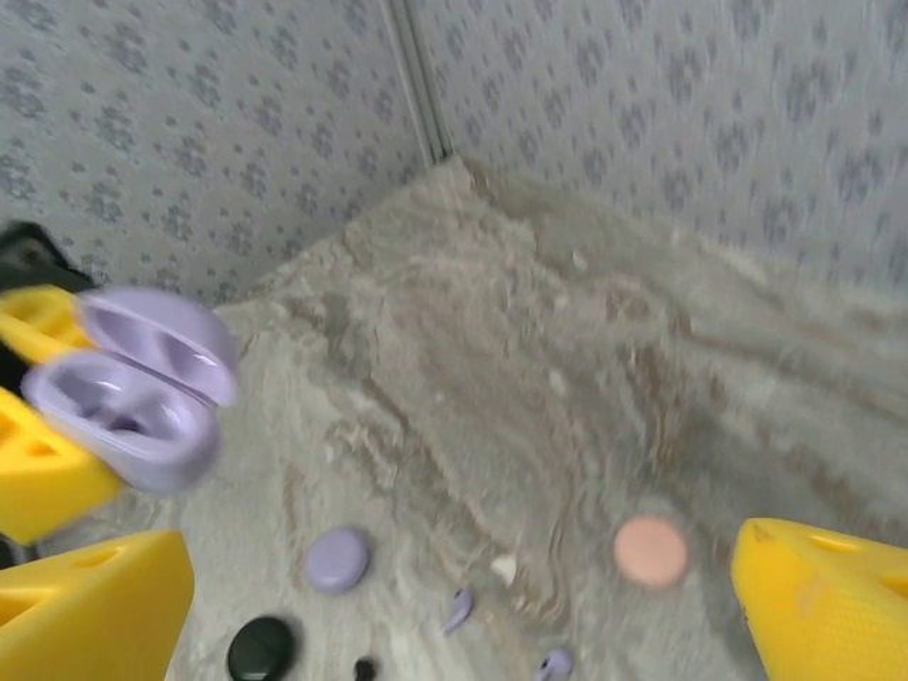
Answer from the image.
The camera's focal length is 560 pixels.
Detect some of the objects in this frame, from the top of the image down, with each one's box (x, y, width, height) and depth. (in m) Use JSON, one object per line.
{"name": "pink round disc", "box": [614, 516, 74, 73], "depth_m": 0.376}
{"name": "purple round disc", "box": [305, 528, 64, 66], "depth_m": 0.426}
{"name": "purple earbud", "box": [443, 587, 31, 49], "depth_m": 0.396}

